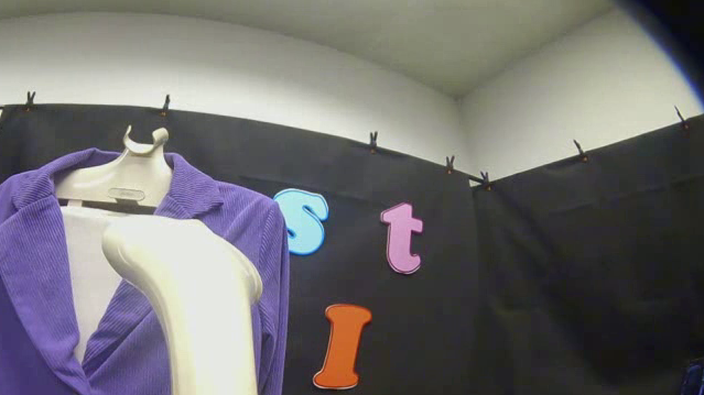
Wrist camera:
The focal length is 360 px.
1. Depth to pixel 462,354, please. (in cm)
119.8 cm
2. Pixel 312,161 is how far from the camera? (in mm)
1337 mm
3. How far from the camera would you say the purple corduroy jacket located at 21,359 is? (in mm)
216 mm
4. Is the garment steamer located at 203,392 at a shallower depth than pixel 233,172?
yes
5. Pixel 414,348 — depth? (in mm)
1128 mm
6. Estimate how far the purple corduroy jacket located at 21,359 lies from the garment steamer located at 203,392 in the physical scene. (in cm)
33.3 cm
